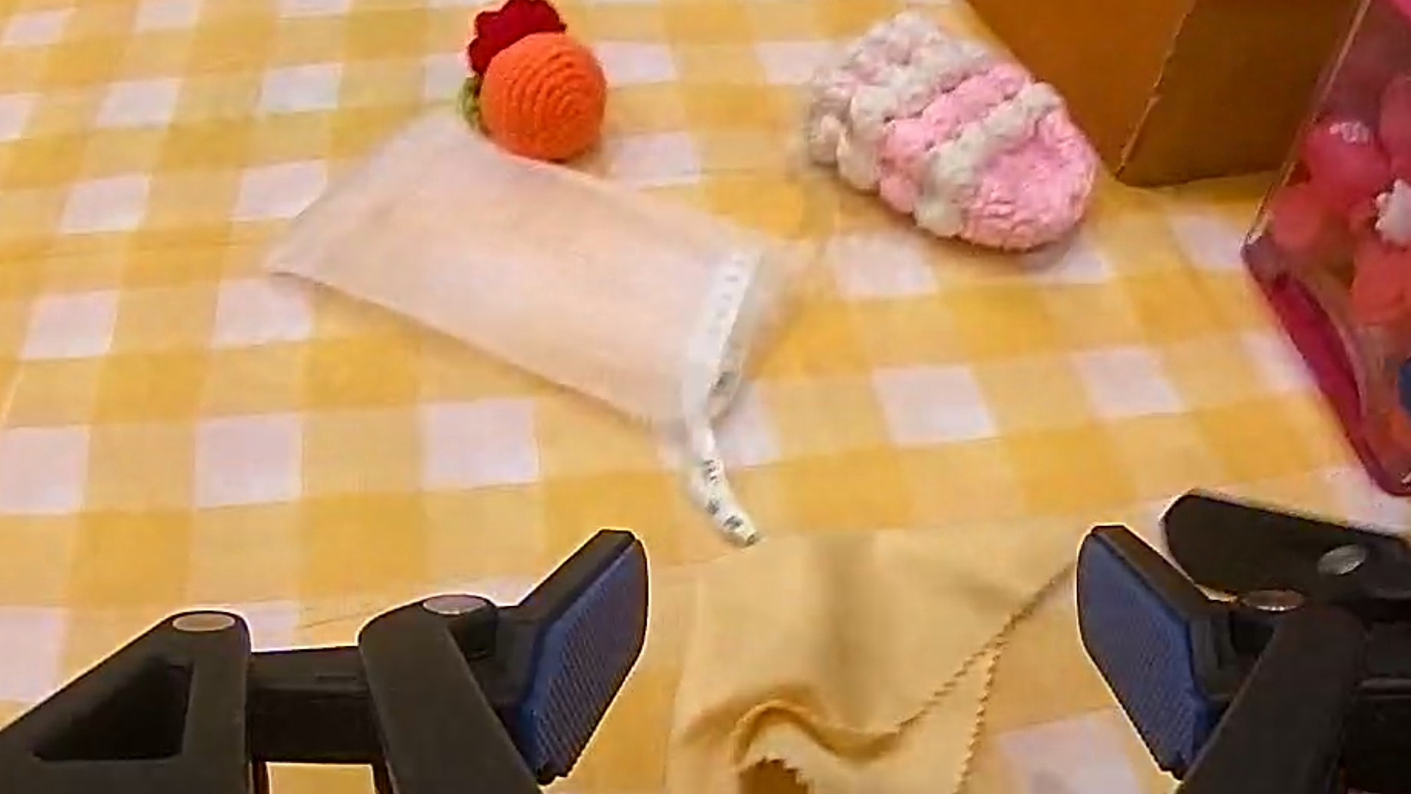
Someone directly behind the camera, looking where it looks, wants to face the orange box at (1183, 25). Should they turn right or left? right
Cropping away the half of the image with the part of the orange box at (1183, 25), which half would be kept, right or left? left
